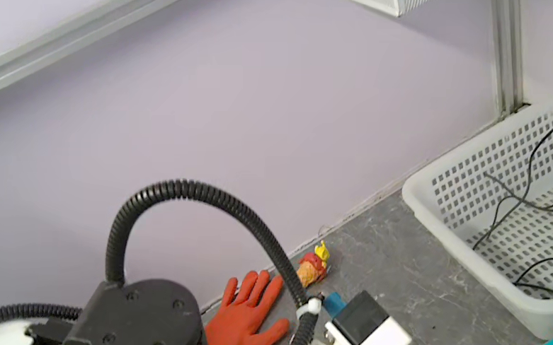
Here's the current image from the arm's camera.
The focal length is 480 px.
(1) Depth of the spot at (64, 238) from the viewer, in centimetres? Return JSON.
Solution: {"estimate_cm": 67.2}
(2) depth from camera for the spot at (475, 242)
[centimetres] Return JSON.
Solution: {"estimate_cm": 61.4}
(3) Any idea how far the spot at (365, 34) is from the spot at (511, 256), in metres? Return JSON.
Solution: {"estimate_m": 0.367}
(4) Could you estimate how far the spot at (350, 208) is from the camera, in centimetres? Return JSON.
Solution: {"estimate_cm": 83.8}
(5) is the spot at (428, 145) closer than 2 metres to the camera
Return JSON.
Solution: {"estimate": true}
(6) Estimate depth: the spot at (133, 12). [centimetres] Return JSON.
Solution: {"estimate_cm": 58.8}
